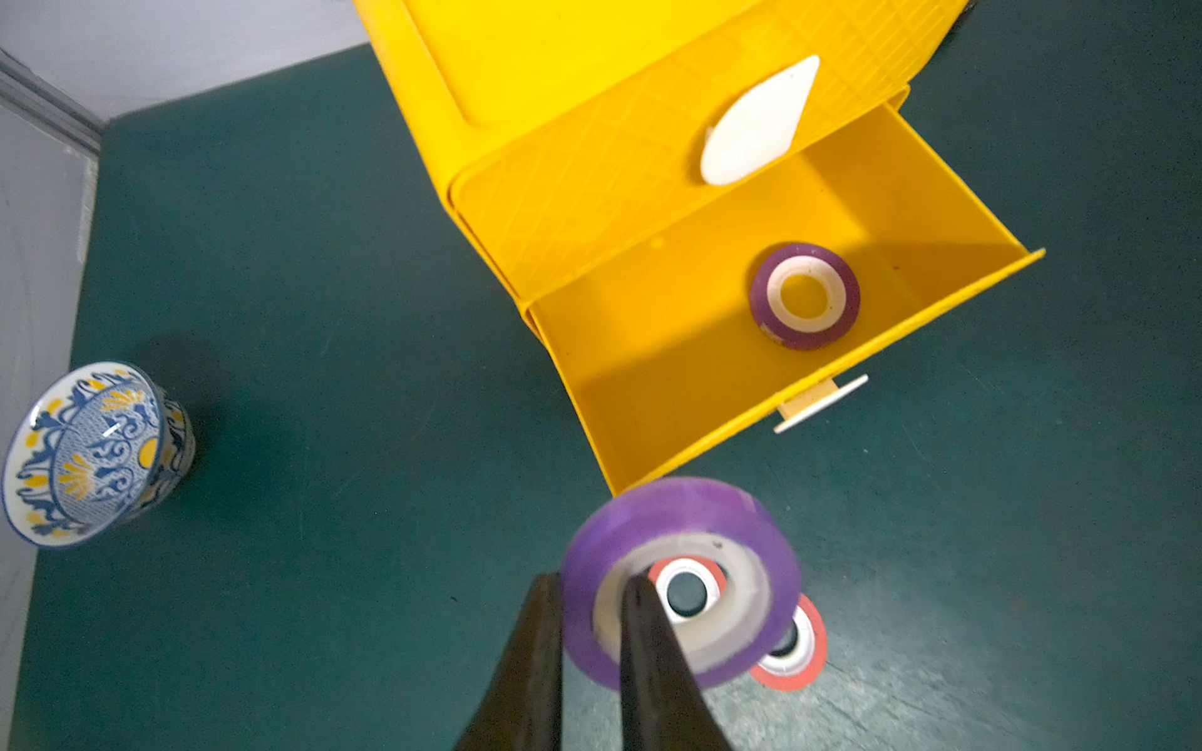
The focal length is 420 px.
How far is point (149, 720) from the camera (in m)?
0.290
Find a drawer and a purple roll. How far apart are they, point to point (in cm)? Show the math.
Drawer: at (673, 371), depth ≈ 23.2 cm
Purple roll: at (799, 259), depth ≈ 22.3 cm
Gap in the image plane ≈ 8.6 cm
Depth gap = 23.2 − 22.3 = 0.9 cm
Straight-line distance = √(gap in the image plane² + depth gap²) = √(8.6² + 0.9²) = 8.6 cm
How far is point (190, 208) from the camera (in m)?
0.412
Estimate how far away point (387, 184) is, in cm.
38.3
